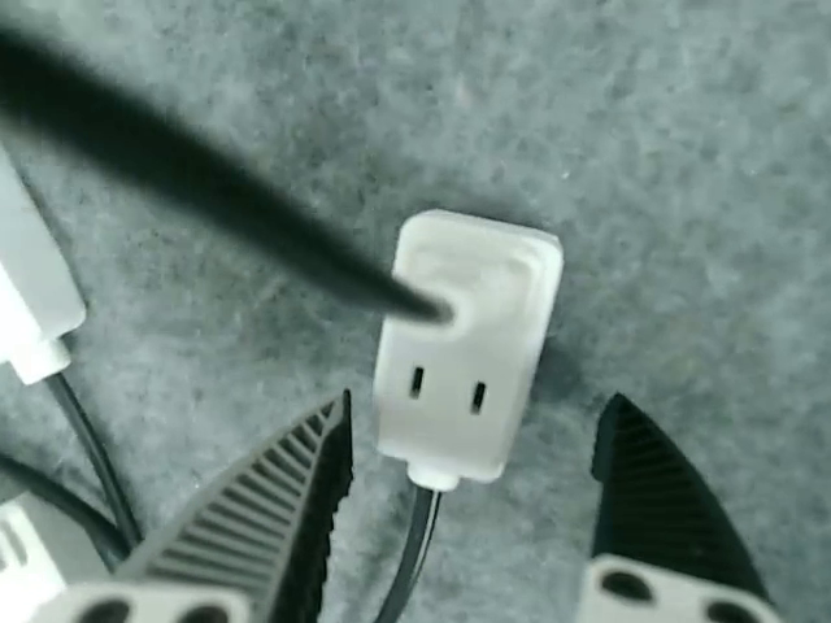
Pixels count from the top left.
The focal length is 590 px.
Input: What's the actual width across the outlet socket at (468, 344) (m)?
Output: roughly 0.029 m
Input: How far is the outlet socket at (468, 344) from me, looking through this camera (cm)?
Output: I'd say 10.7 cm.
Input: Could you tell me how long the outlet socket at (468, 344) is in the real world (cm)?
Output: Probably 5.4 cm.
